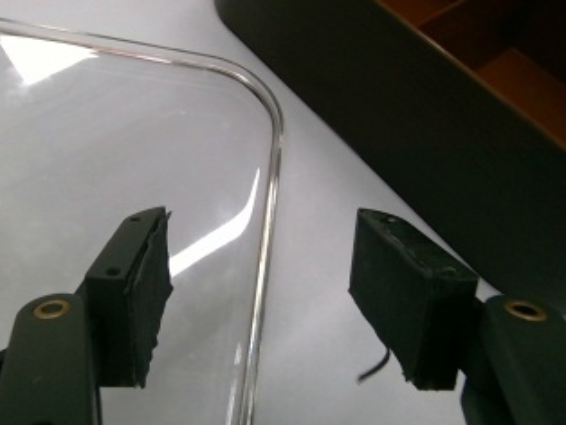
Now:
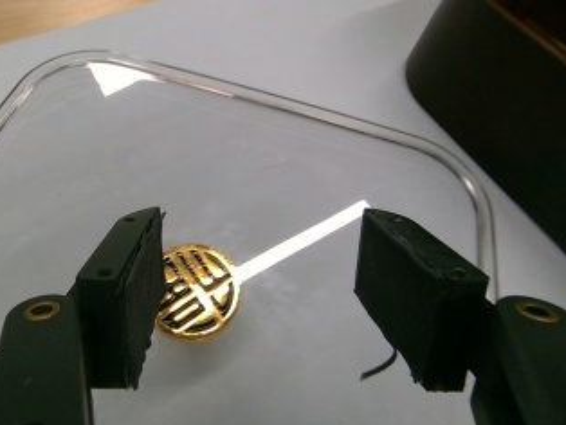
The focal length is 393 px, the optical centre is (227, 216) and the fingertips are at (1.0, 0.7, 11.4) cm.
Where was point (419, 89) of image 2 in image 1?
[230, 17]
